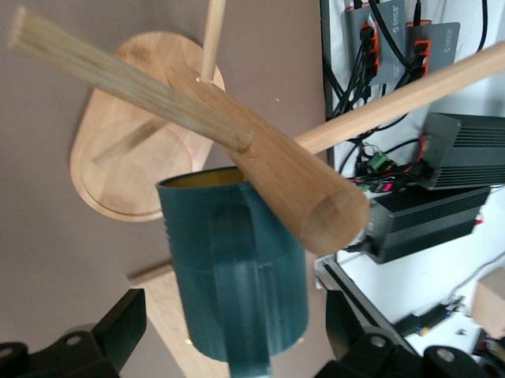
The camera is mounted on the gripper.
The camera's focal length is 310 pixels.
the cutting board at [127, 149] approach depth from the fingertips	6.8 centimeters
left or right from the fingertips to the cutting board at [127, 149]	left
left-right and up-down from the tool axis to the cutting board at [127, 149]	8.4 centimeters left and 8.8 centimeters up
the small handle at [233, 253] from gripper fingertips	5.2 centimeters
